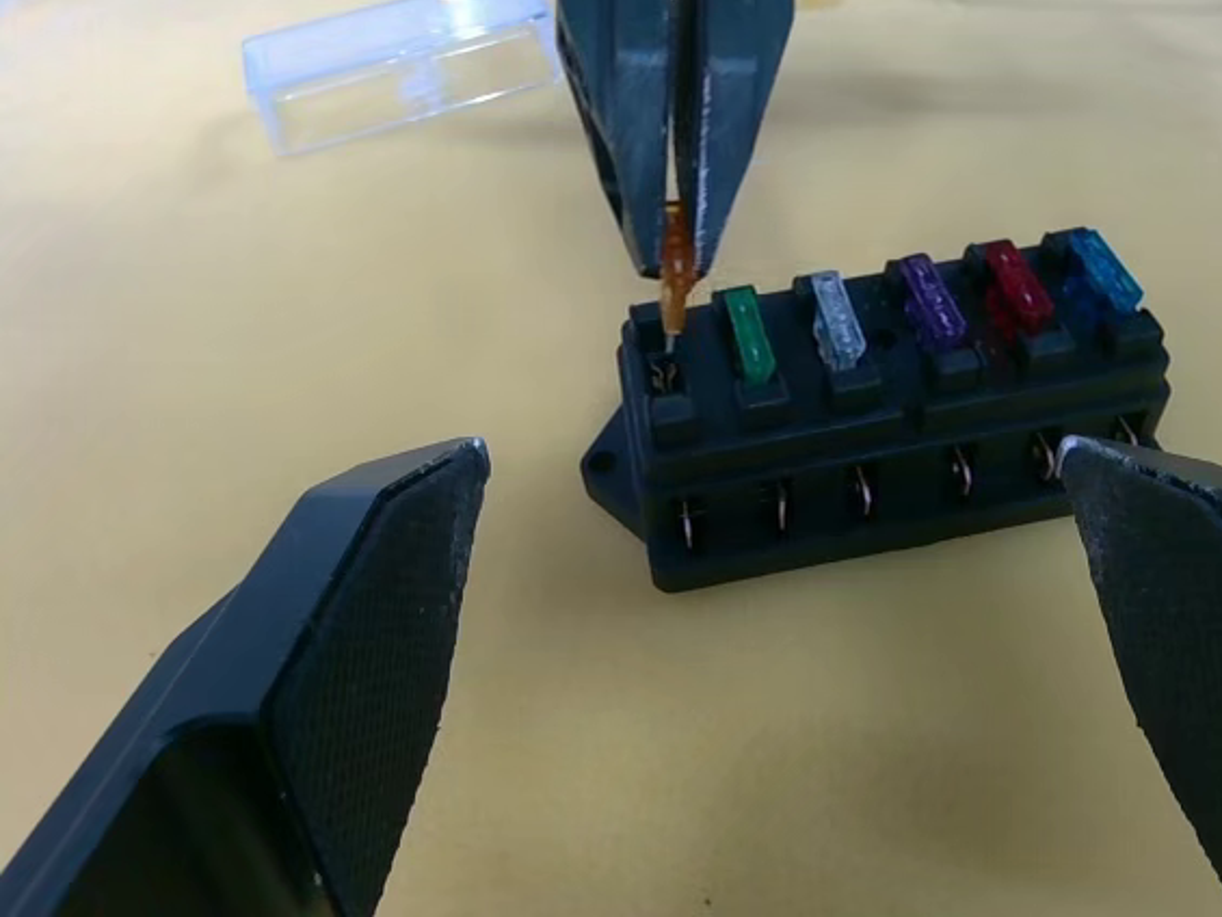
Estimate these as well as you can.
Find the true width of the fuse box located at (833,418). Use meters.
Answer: About 0.050 m.
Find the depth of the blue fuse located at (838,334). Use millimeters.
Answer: 145 mm or so.
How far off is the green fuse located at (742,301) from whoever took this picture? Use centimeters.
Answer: I'd estimate 15.3 cm.
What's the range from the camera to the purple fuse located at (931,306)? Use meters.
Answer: It's about 0.148 m away.
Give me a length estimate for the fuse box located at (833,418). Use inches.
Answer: It's 4.2 in long.
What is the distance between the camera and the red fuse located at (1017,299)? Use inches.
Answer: About 5.8 in from the camera.
